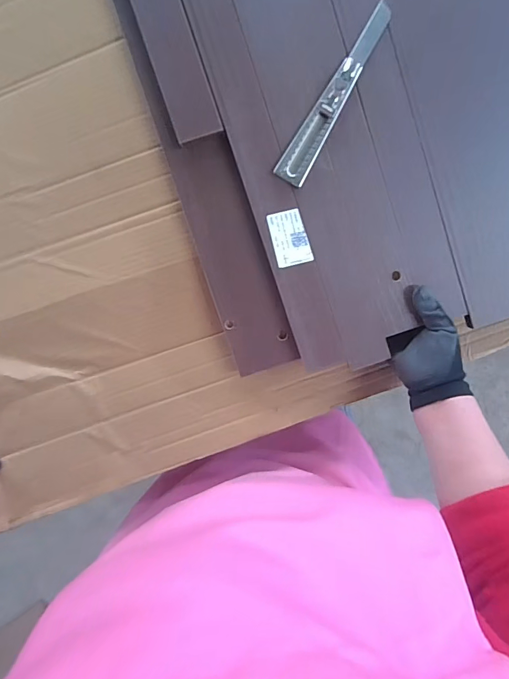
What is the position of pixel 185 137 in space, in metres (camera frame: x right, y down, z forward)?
(-0.072, -0.216, 0.414)

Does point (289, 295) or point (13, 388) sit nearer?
point (289, 295)

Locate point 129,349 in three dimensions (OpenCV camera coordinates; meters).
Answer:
(-0.151, 0.008, 0.517)

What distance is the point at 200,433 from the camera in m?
0.52

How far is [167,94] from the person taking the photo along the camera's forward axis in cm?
40.7

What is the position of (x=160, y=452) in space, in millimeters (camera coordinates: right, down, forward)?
(-109, 132, 516)

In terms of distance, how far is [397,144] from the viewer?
15.82 inches

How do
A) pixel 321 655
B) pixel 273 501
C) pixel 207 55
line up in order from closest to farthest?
pixel 321 655, pixel 273 501, pixel 207 55

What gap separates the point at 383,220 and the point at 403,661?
14.59 inches

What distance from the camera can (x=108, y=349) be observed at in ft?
1.70

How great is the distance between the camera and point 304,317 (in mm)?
448

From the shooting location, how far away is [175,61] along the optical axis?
399mm

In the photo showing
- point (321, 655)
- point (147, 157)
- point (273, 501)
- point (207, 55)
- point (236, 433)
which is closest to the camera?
point (321, 655)

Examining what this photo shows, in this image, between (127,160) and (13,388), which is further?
(13,388)

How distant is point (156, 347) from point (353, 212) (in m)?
0.29

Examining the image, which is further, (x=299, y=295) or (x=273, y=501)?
(x=299, y=295)

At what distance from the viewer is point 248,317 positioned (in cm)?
46.8

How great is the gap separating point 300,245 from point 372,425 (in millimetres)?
947

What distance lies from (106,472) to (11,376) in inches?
6.22

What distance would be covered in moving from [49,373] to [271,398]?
0.27 meters

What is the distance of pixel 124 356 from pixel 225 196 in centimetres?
23.3

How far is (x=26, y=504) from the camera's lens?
0.50 meters

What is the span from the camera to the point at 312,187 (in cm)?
41.7
